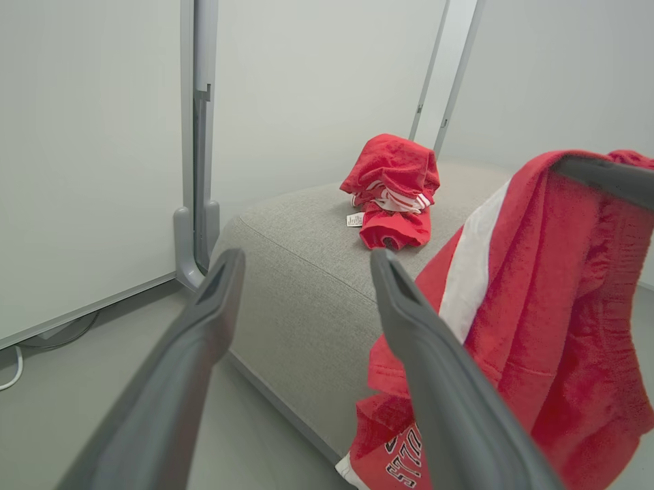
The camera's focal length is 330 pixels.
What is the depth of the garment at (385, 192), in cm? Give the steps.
Actual size ≈ 14.0 cm
Edges: (341, 184), (433, 201)
Apparent size = √((433 − 341)² + (201 − 184)²) = 94 px
Depth = focal length × actual size ÷ apparent size = 330 × 14.0 ÷ 94 = 49.1 cm
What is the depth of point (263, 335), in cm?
47.4
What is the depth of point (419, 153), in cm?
44.1
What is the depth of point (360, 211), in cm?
52.9
